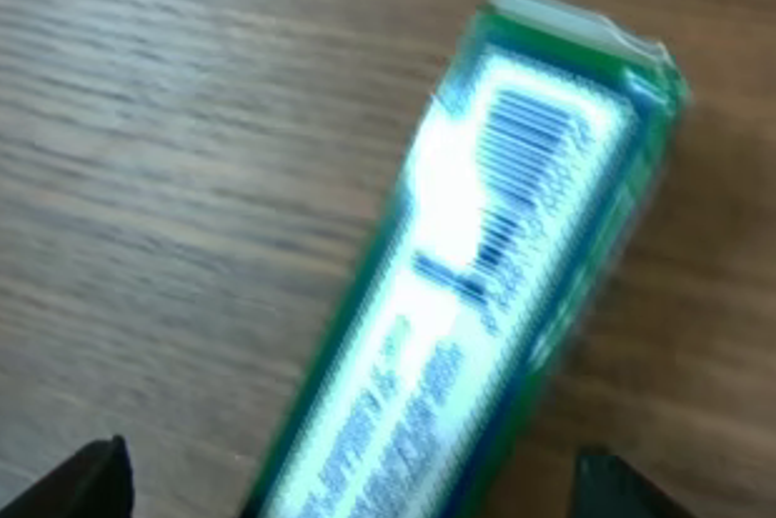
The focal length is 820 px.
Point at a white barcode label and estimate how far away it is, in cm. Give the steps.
Position in the image: (514, 156)
Endpoints: (349, 336), (497, 397)
Apparent size = √((497 − 349)² + (397 − 336)²) = 160 px
True size ≈ 1.7 cm
Distance from the camera = focal length × true size ÷ apparent size = 820 × 1.7 ÷ 160 = 8.7 cm
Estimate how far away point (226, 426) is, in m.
0.130
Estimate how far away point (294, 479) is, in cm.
9.3
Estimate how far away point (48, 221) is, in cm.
14.2
